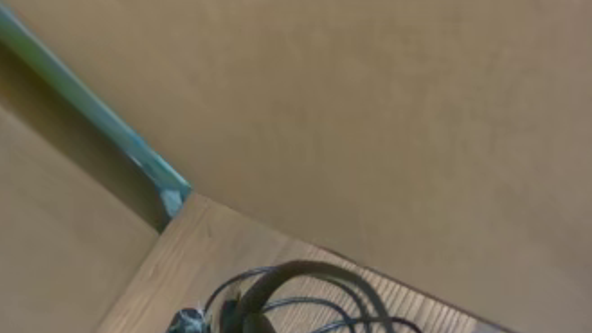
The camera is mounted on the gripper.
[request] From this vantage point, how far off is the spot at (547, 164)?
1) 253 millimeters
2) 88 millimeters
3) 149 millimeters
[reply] 1)
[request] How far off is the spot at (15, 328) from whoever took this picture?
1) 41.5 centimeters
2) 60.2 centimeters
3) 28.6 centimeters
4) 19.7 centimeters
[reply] 2)
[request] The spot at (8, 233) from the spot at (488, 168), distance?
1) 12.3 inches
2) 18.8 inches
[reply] 2)
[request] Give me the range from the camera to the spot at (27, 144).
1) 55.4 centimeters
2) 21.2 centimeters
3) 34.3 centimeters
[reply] 1)
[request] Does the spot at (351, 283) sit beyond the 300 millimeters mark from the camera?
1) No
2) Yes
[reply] 2)
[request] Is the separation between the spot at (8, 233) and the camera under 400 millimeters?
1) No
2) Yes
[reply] 1)
